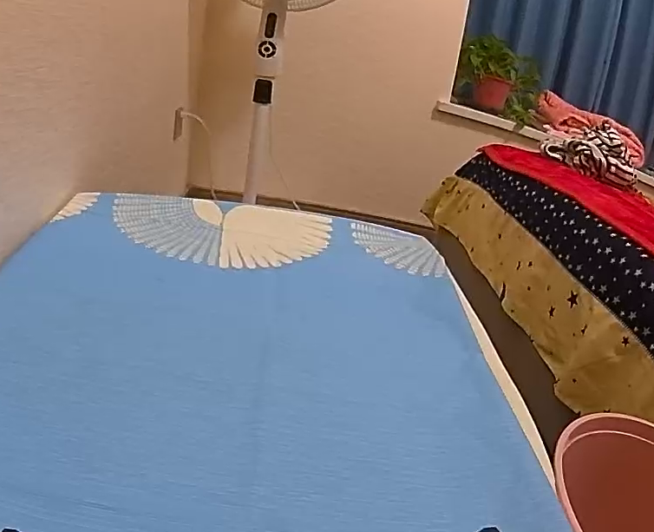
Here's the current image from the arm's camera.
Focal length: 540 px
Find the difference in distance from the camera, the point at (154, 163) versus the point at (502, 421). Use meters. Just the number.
0.793
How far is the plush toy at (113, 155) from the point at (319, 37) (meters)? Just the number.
no plush toy visible
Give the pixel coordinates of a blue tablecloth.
(183, 468)
